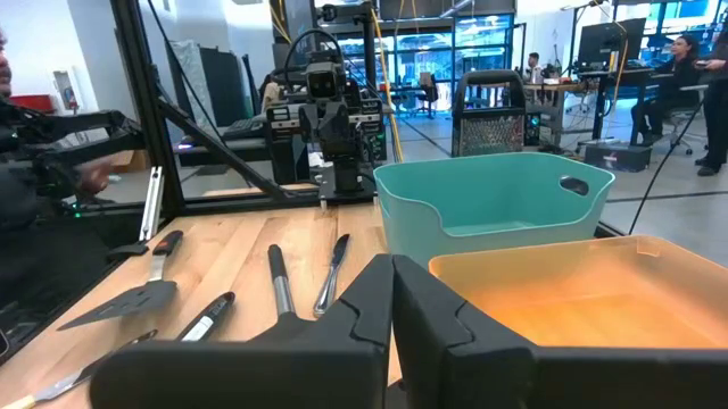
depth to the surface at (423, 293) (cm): 7.8
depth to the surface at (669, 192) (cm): 307.0
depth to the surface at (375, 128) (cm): 61.0
